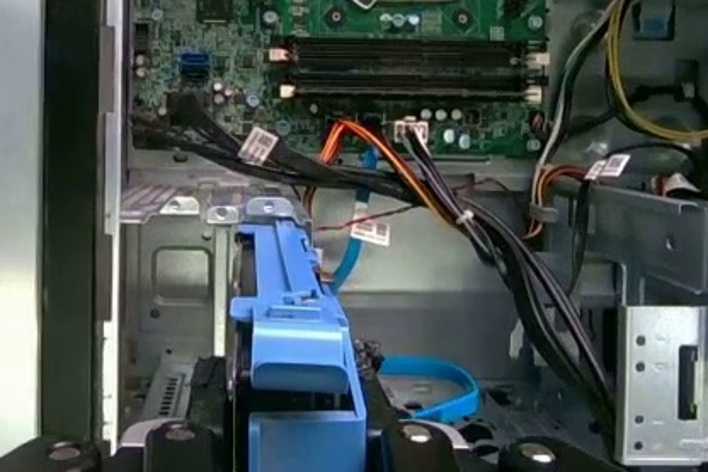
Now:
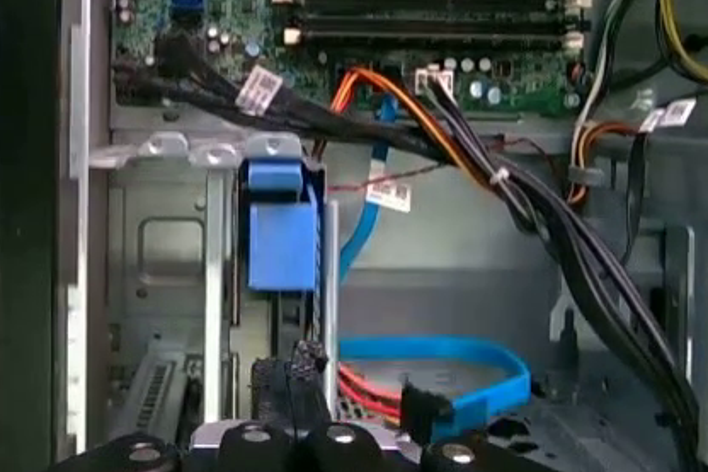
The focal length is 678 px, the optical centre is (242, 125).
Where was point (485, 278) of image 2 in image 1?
[459, 300]
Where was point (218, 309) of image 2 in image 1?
[223, 330]
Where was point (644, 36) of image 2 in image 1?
[599, 86]
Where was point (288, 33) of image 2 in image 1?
[283, 88]
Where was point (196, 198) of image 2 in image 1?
[203, 230]
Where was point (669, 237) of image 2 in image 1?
[620, 265]
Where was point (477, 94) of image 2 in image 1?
[450, 140]
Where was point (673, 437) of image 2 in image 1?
[602, 441]
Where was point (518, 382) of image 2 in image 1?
[470, 397]
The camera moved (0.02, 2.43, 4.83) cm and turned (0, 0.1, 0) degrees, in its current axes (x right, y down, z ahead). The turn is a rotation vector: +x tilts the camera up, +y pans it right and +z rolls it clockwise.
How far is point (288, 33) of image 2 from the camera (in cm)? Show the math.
Match in image 1: (283, 88)
Lens distortion: small
Without the rotation = (283, 88) rotated by (0, -0.1, 0) degrees = (282, 88)
Parallax in y = 88 - 33 = 55 px
Pixels from centre = 88 - 125 = -37 px
Depth = (focal length * move down - pixels from centre * move ahead) / parallax = (678 * 2.43 - (-37) * 4.83) / 55 = (1647.54 - (-178.71)) / 55 = 1826.25 / 55 = 33.2 cm
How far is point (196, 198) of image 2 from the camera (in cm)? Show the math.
Match in image 1: (203, 230)
Lens distortion: small
Without the rotation = (203, 230) rotated by (0, -0.1, 0) degrees = (202, 230)
Parallax in y = 230 - 198 = 32 px
Pixels from centre = 230 - 125 = 105 px
Depth = (focal length * move down - pixels from centre * move ahead) / parallax = (678 * 2.43 - 105 * 4.83) / 32 = (1647.54 - 507.15) / 32 = 1140.39 / 32 = 35.6 cm
